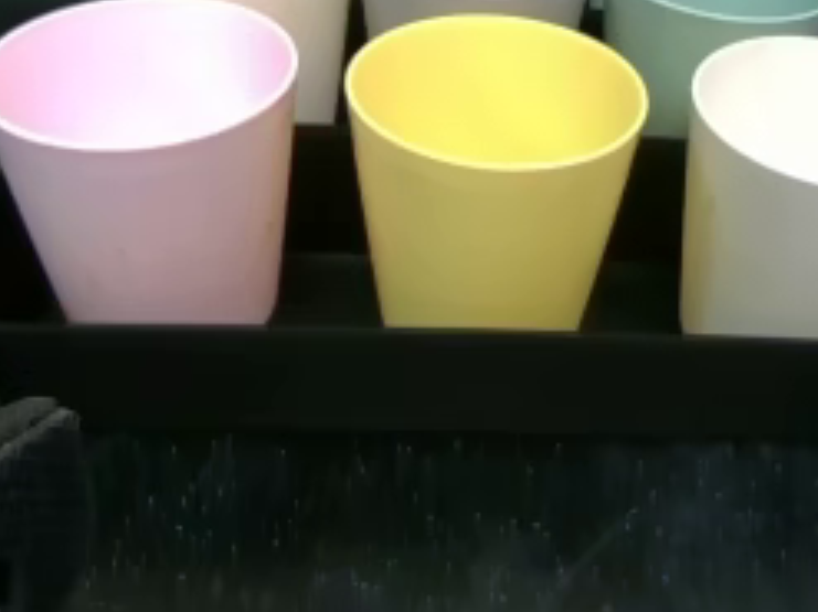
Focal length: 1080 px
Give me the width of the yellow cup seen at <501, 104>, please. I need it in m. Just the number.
0.064
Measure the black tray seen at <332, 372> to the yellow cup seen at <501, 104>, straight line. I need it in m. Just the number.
0.086
